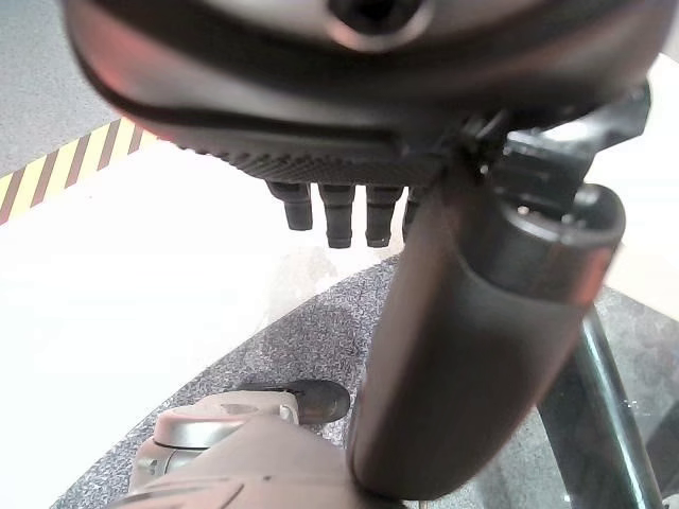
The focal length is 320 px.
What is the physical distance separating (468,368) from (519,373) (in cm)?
1.2

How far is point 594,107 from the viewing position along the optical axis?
0.053 meters

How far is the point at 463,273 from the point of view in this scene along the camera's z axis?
0.069 metres

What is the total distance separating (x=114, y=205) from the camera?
22.62 inches

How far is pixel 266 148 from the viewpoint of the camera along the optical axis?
0.067 meters

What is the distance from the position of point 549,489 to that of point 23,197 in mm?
1065

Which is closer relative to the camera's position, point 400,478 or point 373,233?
point 400,478

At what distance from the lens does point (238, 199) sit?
62.4cm

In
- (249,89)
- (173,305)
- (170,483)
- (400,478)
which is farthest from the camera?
(173,305)

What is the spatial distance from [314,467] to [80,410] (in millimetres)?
533

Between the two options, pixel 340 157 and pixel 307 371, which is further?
pixel 307 371

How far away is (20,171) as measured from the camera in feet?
1.826

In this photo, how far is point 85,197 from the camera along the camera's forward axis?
0.568 metres

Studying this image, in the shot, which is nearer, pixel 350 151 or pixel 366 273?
pixel 350 151

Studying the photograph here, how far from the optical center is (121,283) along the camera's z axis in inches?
21.34

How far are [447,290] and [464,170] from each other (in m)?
0.026

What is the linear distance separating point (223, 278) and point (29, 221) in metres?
0.332

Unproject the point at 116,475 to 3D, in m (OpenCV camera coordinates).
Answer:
(-0.354, 0.309, 0.472)

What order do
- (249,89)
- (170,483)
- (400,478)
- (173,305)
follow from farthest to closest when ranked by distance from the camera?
1. (173,305)
2. (170,483)
3. (400,478)
4. (249,89)

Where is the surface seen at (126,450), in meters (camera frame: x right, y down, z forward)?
(-0.345, 0.277, 0.483)

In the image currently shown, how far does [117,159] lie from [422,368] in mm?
727

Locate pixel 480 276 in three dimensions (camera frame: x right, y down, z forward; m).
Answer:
(0.026, 0.002, 0.067)

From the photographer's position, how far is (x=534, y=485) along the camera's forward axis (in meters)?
0.582
